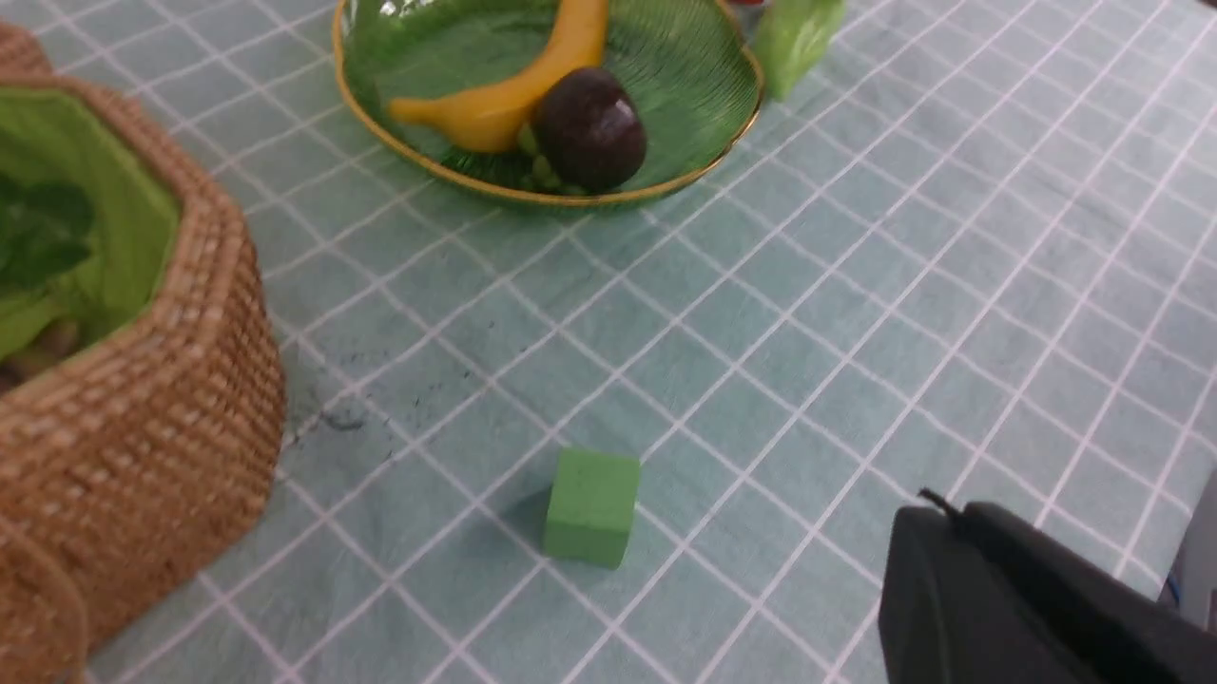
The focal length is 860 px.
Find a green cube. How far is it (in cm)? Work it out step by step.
Position in the image: (591, 520)
Opposite edges: (581, 561), (600, 452)
Size in the image = sqrt((600 - 581)**2 + (561 - 452)**2) = 111 px
Actual size ~ 4.8 cm
Distance = focal length * actual size / size in the image = 860 * 4.8 / 111 = 37.2 cm
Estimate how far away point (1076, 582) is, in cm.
9.2
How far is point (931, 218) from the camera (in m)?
0.565
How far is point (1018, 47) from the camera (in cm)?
71.4
